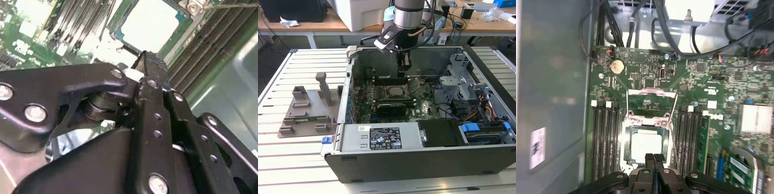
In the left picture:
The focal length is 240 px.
The photo places the cpu at <150, 27> at a depth of 22.0cm.
The spot at <149, 54> lies at roughly 16.4cm from the camera.
In camera coordinates, the spot at <133, 88> has a depth of 12.4cm.
In the comparison between the spot at <67, 16> and the spot at <108, 86>, the closer to the camera is the spot at <108, 86>.
